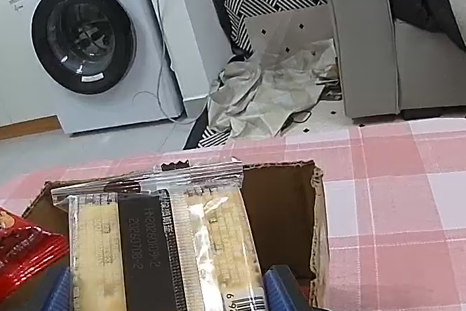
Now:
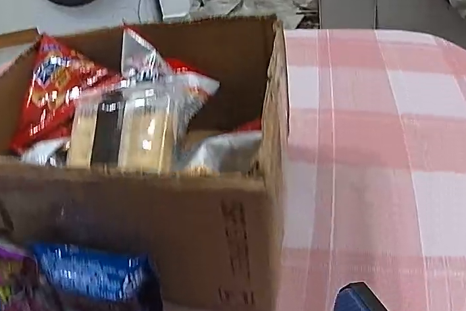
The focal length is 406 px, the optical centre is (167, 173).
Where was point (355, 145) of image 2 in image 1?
[401, 282]
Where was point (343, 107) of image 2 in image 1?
[385, 230]
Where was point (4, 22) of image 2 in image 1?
[24, 109]
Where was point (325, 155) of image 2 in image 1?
[369, 297]
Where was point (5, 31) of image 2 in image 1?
[25, 119]
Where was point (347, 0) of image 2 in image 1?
[367, 67]
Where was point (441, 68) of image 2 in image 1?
out of view
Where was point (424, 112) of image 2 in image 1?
out of view
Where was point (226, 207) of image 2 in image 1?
out of view
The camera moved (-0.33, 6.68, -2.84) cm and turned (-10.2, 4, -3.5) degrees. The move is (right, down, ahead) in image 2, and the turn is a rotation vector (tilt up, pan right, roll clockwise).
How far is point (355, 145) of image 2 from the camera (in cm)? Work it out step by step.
Match in image 1: (401, 282)
Lens distortion: too large to triangulate
Depth ≈ 31.1 cm
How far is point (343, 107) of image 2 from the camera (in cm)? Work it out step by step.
Match in image 1: (385, 230)
Lens distortion: too large to triangulate
Depth ≈ 35.1 cm
